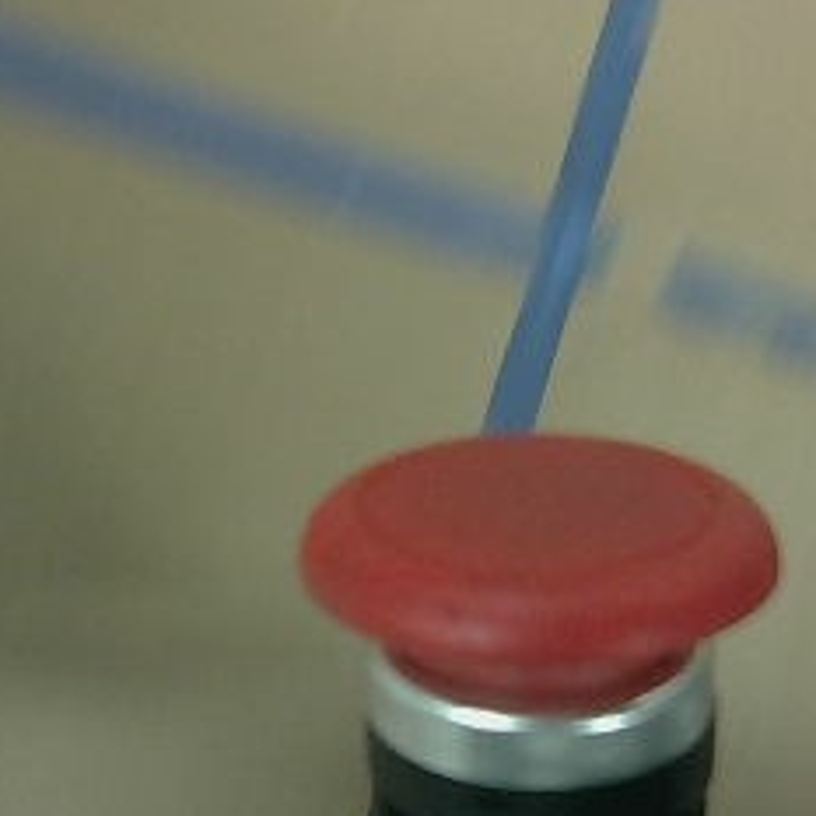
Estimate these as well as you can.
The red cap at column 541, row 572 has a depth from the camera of 12 centimeters.
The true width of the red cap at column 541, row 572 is 4 centimeters.
